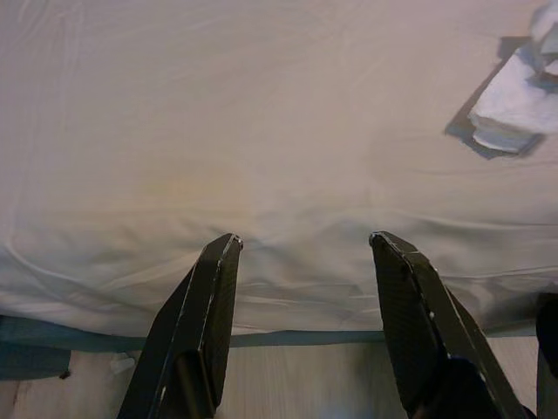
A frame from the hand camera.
Query: the depth at the spot at pixel 486,248?
Result: 21 cm
Query: the depth at the spot at pixel 545,204?
Result: 20 cm
Query: the depth at the tissue at pixel 515,109?
Result: 21 cm
Query: the depth at the spot at pixel 469,365?
Result: 6 cm
Query: the depth at the spot at pixel 487,173?
Result: 21 cm
Query: the depth at the spot at pixel 323,258?
Result: 23 cm
Query: So how far is the tissue at pixel 515,109 from the spot at pixel 469,365?
Result: 20 cm
